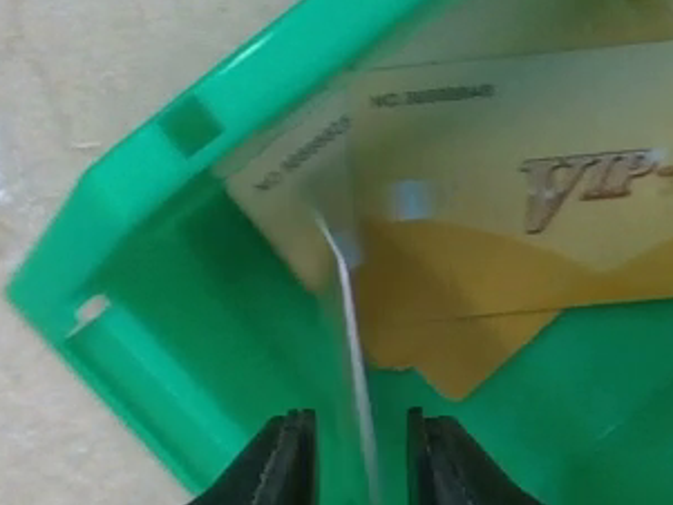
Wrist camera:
Tell me the distance from the viewpoint to the spot at <455, 490>. In mm, please. Format: JSON
Answer: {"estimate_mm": 101}
How far into the scene is the spot at <7, 329>, counting from the camera (mm)? Format: JSON
Answer: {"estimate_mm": 221}
is the spot at <602, 164> closer than 130mm to the camera
Format: JSON
Answer: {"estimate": false}
